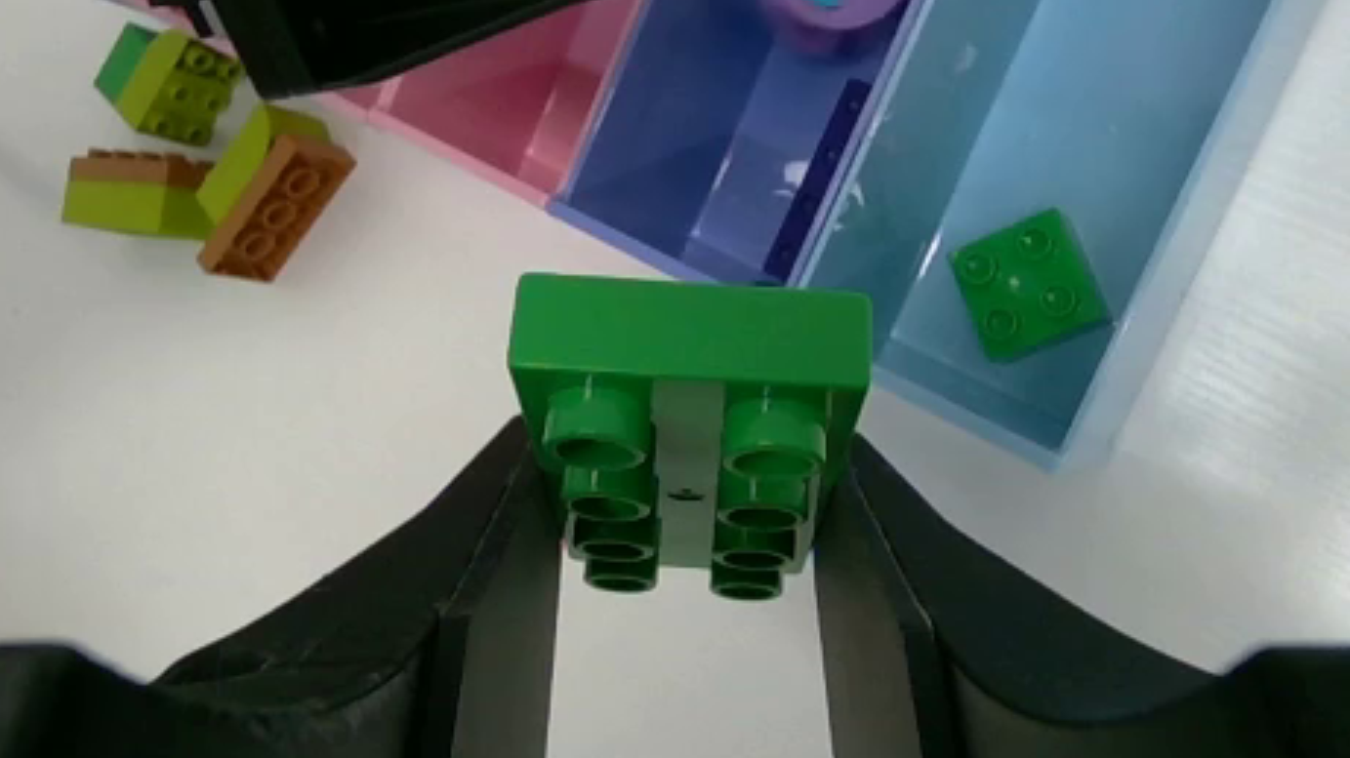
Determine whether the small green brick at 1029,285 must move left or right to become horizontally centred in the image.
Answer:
left
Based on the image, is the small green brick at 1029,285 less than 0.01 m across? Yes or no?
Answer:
no
